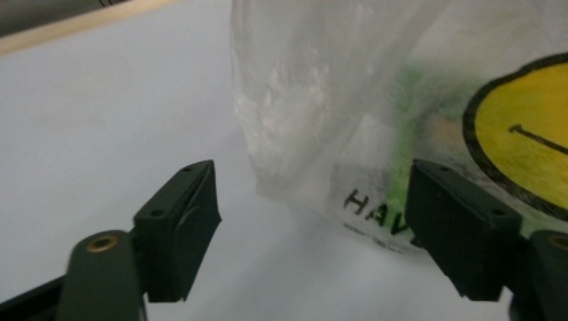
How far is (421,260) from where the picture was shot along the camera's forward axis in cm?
17.6

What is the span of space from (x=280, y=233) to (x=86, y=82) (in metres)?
0.202

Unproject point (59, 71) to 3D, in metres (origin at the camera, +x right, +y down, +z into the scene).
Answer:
(-0.188, -0.075, 0.242)

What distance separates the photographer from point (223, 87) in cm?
24.1

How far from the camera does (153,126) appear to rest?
0.218 meters

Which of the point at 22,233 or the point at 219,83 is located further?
the point at 219,83

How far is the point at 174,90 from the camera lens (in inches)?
9.33

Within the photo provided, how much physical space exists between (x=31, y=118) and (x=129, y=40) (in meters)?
0.103

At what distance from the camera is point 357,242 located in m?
0.182

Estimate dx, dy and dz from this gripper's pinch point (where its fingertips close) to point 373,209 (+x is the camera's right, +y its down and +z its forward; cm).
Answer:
(4.6, 2.3, 6.9)

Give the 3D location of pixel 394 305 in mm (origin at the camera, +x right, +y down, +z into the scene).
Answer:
(62, 82, 163)

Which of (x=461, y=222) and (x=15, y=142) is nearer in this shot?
(x=461, y=222)

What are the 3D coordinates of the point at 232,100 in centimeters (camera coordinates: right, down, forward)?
(-4.2, -4.8, 23.4)

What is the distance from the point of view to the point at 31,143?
0.206 m

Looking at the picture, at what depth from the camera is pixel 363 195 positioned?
18.5cm

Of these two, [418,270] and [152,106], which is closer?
[418,270]

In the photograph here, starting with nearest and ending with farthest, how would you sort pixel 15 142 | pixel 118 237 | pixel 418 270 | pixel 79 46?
pixel 118 237
pixel 418 270
pixel 15 142
pixel 79 46

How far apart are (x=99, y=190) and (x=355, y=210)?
0.167 m

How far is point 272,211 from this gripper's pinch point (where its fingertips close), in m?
0.082

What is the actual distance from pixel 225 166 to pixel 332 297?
10.8 centimetres

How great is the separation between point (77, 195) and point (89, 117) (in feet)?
0.217

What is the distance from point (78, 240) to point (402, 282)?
0.639ft

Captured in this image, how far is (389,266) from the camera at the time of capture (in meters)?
0.174

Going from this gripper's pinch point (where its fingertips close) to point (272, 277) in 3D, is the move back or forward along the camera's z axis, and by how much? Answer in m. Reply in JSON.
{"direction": "forward", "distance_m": 0.056}

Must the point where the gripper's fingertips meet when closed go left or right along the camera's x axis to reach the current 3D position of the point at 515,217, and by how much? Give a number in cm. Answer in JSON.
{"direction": "right", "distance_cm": 4.4}

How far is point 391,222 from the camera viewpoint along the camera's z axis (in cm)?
17.9

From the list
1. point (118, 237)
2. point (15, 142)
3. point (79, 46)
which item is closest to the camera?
point (118, 237)
